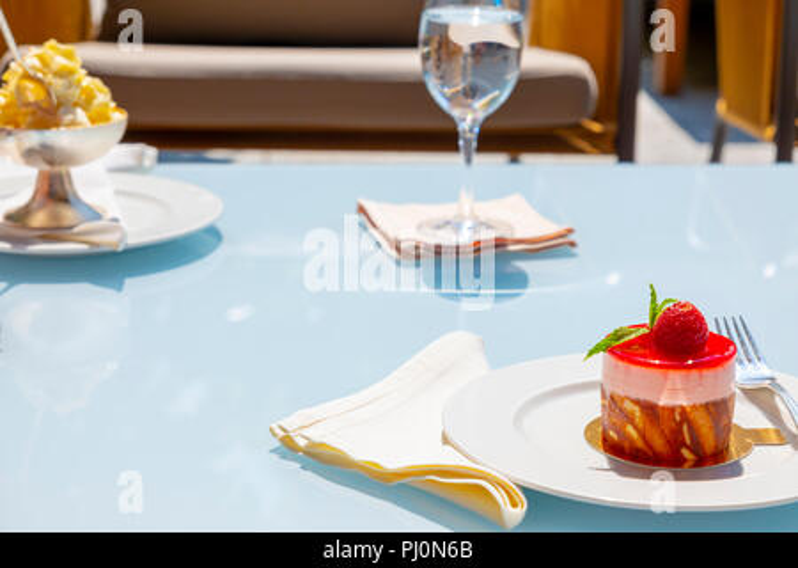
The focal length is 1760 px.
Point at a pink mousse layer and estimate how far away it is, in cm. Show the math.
Location: (667, 382)
Endpoints: (602, 377), (733, 386)
Size in the image = √((733 − 602)² + (386 − 377)²) = 131 px
Physical size ≈ 6.7 cm
Depth = focal length × physical size / size in the image = 1760 × 6.7 / 131 = 90.0 cm
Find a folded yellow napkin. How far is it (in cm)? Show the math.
Location: (408, 432)
Endpoints: (272, 425), (522, 492)
Size in the image = √((522 − 272)² + (492 − 425)²) = 259 px
Physical size ≈ 13.9 cm
Depth = focal length × physical size / size in the image = 1760 × 13.9 / 259 = 94.5 cm
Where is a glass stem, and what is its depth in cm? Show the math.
Location: (467, 167)
Endpoints: (465, 219), (469, 121)
Size in the image = √((469 − 465)² + (219 − 121)²) = 98 px
Physical size ≈ 7.6 cm
Depth = focal length × physical size / size in the image = 1760 × 7.6 / 98 = 136.5 cm
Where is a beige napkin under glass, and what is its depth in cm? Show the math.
Location: (419, 244)
Endpoints: (366, 224), (571, 229)
Size in the image = √((571 − 366)² + (229 − 224)²) = 205 px
Physical size ≈ 15.7 cm
Depth = focal length × physical size / size in the image = 1760 × 15.7 / 205 = 134.8 cm
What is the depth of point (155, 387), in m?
1.018
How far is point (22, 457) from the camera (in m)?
0.922
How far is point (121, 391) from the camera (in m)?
1.010
